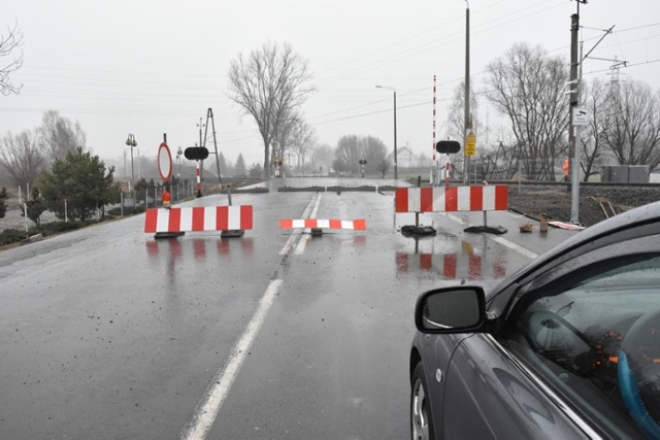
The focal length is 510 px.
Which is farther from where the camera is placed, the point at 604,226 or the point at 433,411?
the point at 433,411

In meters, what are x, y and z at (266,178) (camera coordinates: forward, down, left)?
(62.28, -5.07, 7.80)

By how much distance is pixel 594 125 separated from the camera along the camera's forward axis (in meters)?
49.1

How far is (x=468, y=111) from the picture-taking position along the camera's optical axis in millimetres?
23578

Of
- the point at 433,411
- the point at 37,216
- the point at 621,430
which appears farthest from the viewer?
the point at 37,216

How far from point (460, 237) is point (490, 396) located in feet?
31.3

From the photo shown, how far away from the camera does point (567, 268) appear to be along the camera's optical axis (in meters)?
1.72

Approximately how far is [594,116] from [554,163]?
14.1 meters

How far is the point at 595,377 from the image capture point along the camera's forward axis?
5.06 feet

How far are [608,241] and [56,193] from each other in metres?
24.8

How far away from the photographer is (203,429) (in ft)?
10.5

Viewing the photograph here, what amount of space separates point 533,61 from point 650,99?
38.0 feet

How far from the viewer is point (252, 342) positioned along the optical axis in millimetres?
4754

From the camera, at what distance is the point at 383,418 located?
3.30 m

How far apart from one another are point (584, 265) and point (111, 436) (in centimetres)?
290

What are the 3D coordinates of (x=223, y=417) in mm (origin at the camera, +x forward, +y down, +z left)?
(3336, 1305, 703)

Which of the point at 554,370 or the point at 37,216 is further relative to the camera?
the point at 37,216

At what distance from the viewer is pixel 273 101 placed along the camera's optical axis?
72.4 metres

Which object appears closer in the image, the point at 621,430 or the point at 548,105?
the point at 621,430

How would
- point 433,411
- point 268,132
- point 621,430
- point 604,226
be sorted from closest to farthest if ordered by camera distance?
point 621,430 → point 604,226 → point 433,411 → point 268,132

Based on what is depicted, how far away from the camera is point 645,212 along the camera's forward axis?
57.1 inches

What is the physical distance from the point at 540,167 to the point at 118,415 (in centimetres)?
3940

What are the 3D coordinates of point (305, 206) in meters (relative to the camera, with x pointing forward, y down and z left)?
(18.86, -0.50, 0.90)
